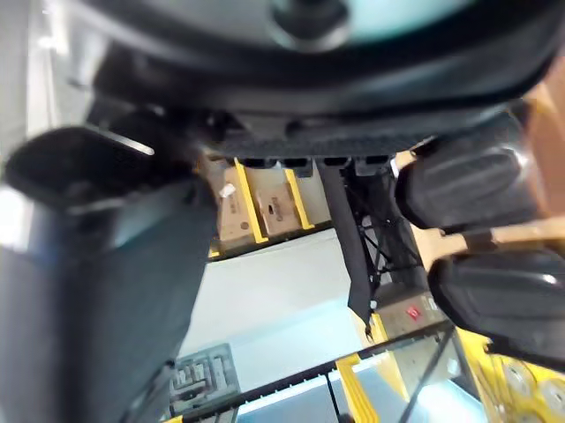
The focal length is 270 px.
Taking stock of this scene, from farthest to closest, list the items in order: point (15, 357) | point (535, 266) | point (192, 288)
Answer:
point (535, 266) → point (192, 288) → point (15, 357)

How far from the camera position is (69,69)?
48mm

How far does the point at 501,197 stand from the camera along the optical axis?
35.0cm

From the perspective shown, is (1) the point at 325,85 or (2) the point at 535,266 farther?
(2) the point at 535,266

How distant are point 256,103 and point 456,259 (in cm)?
53.1

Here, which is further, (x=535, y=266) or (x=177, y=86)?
(x=535, y=266)

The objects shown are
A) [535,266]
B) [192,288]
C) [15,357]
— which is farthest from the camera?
[535,266]

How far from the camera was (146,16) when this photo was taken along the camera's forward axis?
0.137 feet

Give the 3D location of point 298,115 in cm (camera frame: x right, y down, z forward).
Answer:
(0.2, -2.1, 5.5)

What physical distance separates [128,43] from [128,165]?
0.066 ft

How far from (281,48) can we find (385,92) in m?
0.021

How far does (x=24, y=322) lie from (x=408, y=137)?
8.2 centimetres

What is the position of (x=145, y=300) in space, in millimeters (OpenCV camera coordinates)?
(-29, 17, 55)

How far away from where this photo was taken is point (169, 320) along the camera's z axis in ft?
0.214

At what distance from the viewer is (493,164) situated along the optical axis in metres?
0.340

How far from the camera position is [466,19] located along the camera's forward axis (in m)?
0.042

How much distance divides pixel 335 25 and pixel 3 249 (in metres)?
0.061

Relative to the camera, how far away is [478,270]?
0.421 m

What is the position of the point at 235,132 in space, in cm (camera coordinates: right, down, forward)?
(-1.2, -1.9, 6.0)

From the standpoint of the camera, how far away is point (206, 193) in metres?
0.062

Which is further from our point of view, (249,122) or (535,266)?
(535,266)

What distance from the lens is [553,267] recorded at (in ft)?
0.976

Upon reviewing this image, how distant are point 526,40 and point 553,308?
39.9 cm
